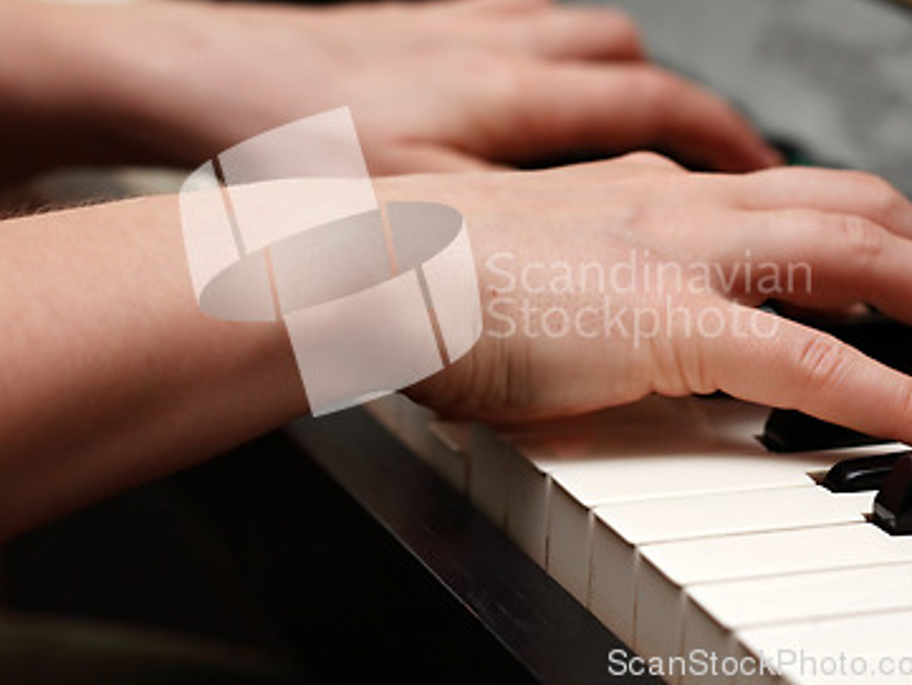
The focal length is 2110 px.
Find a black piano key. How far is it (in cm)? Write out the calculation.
Position in the image: (807, 433)
Edges: (764, 428), (877, 441)
Span in pixels = sqrt((877 - 764)^2 + (441 - 428)^2) = 114 px
Actual span ≈ 2.3 cm
Distance = focal length * actual span / span in pixels = 2110 * 2.3 / 114 = 42.6 cm
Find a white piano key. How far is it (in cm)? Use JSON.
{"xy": [769, 562], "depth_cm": 37.9}
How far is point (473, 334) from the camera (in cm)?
42.0
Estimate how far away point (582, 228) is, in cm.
43.6
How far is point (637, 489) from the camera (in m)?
0.403
